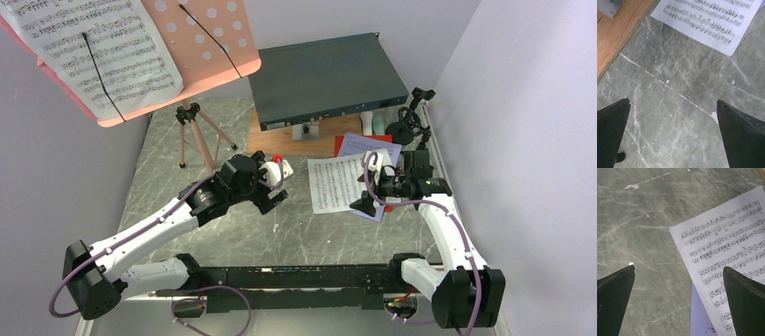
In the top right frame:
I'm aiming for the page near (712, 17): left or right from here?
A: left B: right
B

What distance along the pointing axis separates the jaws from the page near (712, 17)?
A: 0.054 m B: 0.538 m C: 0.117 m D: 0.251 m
D

